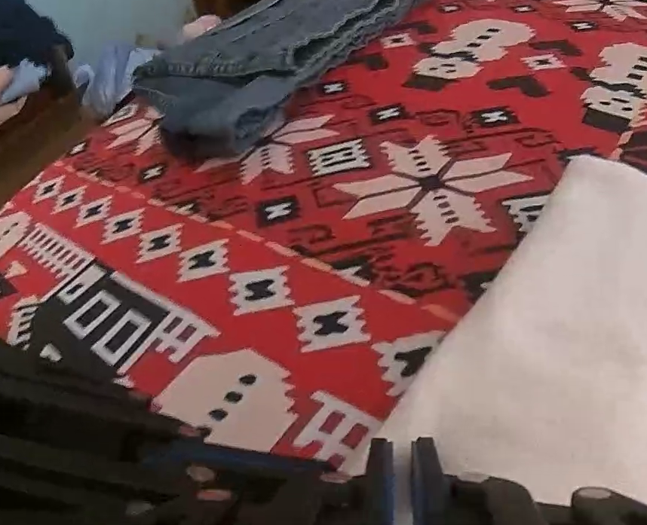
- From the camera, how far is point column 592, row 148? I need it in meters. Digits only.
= 0.285
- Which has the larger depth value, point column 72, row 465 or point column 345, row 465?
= point column 345, row 465
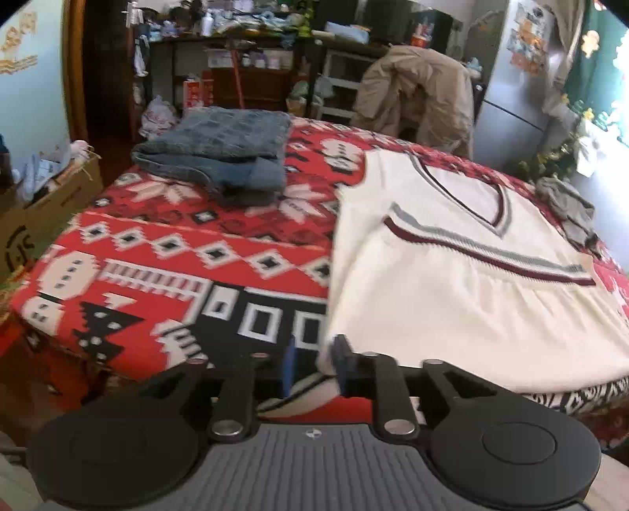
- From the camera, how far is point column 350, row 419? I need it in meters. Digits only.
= 0.152
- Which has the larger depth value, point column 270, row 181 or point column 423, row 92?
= point column 423, row 92
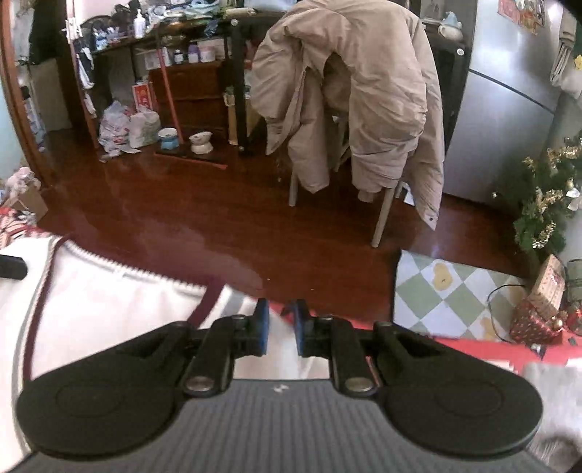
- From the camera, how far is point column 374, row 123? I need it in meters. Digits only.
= 0.532
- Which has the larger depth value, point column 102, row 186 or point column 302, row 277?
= point column 102, row 186
